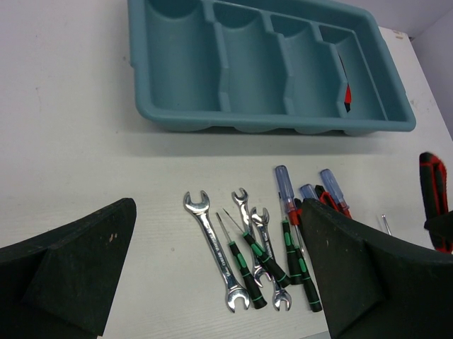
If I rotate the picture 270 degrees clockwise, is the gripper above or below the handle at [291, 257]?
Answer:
below
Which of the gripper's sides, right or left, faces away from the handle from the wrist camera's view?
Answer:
left
